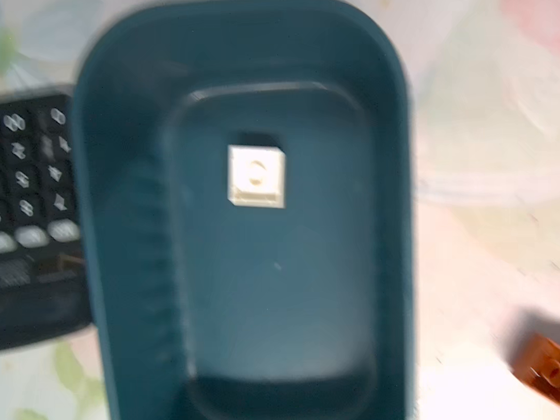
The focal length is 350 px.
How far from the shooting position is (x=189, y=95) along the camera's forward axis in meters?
0.25

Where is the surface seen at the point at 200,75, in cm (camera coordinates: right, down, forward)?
(-4.6, -7.5, 23.9)

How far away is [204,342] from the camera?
0.25 m

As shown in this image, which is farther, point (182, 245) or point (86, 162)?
point (182, 245)

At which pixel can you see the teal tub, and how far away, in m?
(114, 206), 0.209 m

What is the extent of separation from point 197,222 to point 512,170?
0.21 m

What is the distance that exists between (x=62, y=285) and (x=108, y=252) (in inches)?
2.46

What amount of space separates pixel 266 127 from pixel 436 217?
0.13 meters

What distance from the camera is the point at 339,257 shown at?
0.23 meters

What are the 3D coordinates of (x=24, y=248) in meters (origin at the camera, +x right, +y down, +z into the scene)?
(-0.156, 0.025, 0.248)

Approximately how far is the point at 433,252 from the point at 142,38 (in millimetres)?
200

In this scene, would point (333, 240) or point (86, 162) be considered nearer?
point (86, 162)

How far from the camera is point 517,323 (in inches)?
8.23

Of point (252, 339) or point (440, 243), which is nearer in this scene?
point (440, 243)

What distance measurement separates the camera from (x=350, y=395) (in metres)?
0.23

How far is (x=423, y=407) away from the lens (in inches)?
8.68

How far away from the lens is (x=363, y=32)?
0.17 meters

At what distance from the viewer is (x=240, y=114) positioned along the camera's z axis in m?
0.24
